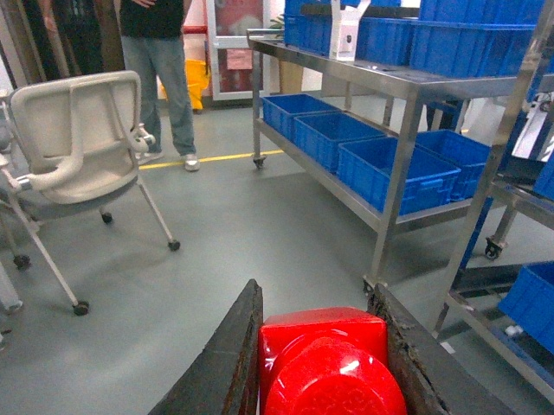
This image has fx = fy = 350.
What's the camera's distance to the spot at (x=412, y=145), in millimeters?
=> 1105
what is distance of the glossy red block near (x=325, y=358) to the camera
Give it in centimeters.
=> 7.1
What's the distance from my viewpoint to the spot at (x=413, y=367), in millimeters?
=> 66
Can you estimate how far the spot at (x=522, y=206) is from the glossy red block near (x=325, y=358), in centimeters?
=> 100.0
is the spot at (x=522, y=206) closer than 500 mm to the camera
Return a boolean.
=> false
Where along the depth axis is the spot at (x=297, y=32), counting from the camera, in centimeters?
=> 190.4
